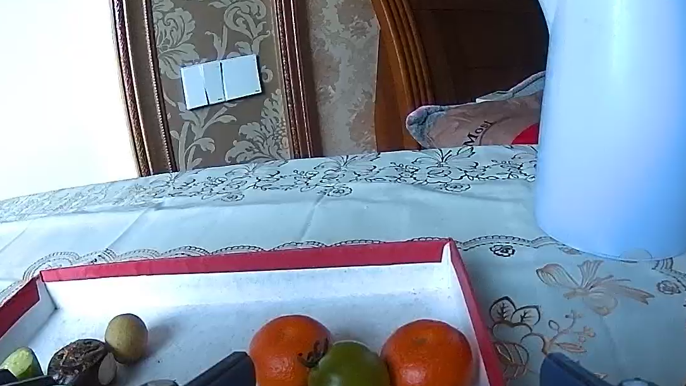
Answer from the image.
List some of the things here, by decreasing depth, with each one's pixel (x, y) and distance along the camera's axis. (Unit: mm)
1. pink pillow: [501, 121]; 1056 mm
2. white wall switch: [241, 74]; 925 mm
3. white wall switch: [212, 71]; 879 mm
4. white wall switch: [192, 76]; 855 mm
5. brown round fruit: [126, 335]; 239 mm

